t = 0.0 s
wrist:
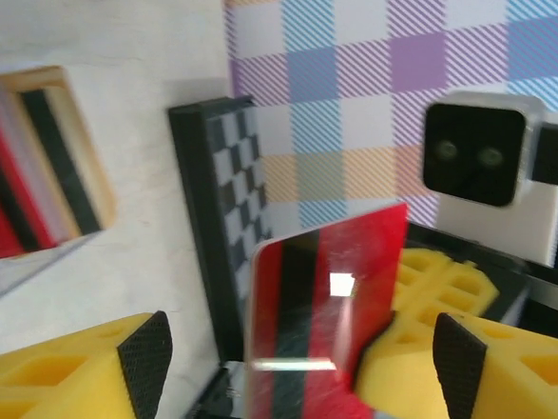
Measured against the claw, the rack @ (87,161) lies left.
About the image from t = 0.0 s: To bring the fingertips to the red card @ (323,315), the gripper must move 5 mm to the right, 4 mm up and 3 mm forward.
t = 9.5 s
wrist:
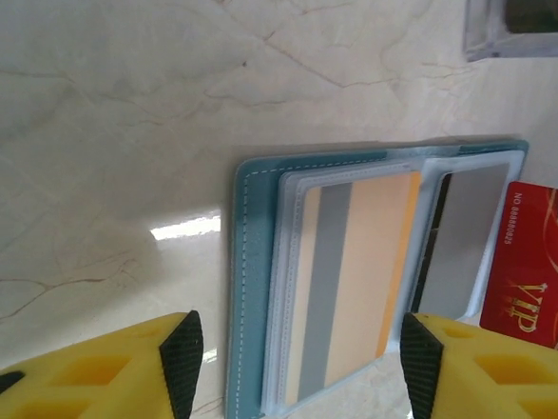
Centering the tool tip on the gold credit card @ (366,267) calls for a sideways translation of 24 mm to the right.
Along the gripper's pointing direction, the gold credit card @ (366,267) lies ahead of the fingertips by 43 mm.
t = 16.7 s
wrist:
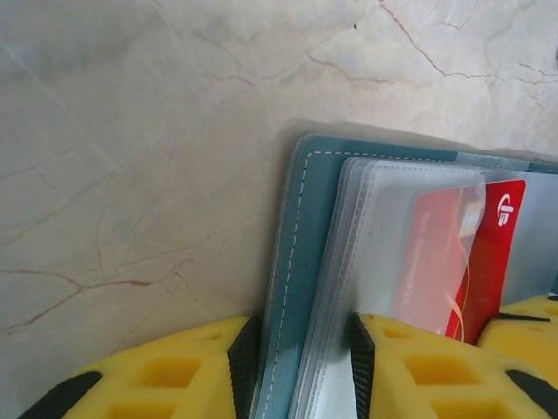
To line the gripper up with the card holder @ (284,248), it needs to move 4 mm to the left.
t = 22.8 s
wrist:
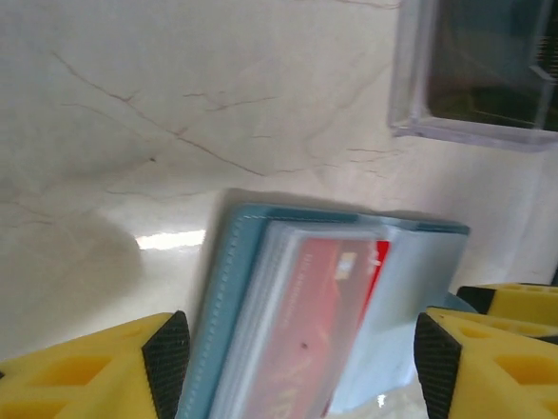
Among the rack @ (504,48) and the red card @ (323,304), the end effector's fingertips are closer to the red card.
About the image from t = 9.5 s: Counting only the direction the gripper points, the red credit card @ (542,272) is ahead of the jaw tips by 75 mm.
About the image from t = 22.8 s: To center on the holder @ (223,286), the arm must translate left.
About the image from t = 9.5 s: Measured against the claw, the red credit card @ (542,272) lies right.
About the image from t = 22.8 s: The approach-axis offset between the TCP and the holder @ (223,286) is 23 mm.
